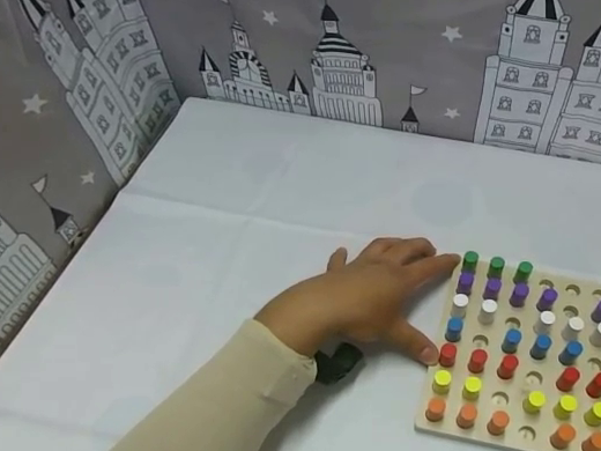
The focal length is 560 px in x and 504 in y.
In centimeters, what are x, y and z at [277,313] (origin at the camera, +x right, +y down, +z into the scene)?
(-1.5, 7.2, 42.9)

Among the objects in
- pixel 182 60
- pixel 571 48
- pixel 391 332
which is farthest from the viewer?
pixel 182 60

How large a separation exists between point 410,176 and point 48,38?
1.204ft

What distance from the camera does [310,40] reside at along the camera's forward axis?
0.612 m

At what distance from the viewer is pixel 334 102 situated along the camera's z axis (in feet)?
2.275

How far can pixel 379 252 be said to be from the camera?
0.522 metres

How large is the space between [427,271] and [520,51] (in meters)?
0.276

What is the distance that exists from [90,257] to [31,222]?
0.079 m

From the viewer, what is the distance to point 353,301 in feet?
1.439

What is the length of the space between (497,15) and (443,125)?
169mm

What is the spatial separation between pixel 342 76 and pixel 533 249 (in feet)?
1.016

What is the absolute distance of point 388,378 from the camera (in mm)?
492

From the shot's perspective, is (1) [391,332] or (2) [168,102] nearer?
(1) [391,332]

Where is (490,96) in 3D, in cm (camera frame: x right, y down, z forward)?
(21.3, -16.4, 60.6)

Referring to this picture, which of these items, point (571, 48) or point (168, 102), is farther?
point (168, 102)

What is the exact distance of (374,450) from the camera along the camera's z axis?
1.500 feet

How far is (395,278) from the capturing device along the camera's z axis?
1.553ft

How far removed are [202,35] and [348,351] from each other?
45.4cm

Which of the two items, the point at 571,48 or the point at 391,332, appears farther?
the point at 571,48

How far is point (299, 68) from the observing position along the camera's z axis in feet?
2.171

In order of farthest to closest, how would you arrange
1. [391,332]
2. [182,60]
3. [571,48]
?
[182,60] → [571,48] → [391,332]

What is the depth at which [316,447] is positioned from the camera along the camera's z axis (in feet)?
1.544

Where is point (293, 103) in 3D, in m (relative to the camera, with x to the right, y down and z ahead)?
(-0.007, -0.171, 0.723)
